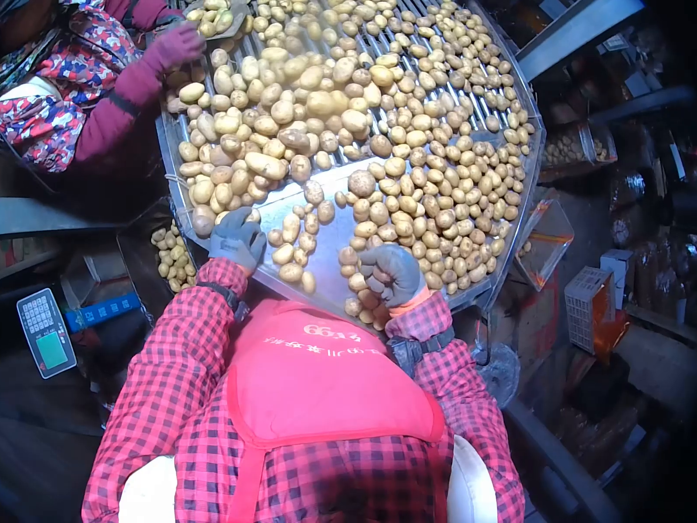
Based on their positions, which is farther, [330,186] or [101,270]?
[101,270]

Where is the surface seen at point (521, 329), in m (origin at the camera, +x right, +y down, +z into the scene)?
(1.099, 0.424, 1.399)

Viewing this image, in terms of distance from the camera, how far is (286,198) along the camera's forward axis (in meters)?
0.574

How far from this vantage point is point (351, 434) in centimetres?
18.2

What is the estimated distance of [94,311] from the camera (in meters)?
0.584

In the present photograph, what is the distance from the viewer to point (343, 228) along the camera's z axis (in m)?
0.596

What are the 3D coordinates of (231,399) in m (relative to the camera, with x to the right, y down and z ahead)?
(-0.108, 0.132, 0.214)

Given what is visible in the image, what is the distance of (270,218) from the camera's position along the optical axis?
22.50 inches

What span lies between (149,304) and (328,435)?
2.596 feet

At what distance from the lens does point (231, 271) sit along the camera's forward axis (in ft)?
1.512

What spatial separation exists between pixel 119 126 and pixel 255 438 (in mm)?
594

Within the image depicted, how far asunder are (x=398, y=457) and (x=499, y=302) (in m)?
1.507

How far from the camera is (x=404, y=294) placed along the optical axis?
1.295ft

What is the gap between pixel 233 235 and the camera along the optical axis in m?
0.482

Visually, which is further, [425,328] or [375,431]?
[425,328]

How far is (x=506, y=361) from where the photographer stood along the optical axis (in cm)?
123.9

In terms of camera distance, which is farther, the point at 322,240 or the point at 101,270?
the point at 101,270

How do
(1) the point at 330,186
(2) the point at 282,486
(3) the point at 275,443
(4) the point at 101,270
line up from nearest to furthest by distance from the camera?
(2) the point at 282,486 → (3) the point at 275,443 → (1) the point at 330,186 → (4) the point at 101,270

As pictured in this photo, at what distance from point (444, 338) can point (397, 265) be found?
5.52 inches

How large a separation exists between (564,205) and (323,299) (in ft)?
5.882

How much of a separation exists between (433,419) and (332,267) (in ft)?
1.374

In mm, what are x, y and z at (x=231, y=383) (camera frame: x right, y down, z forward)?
(-119, 128, 240)

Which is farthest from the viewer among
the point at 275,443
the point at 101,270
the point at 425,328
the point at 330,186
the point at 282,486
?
the point at 101,270
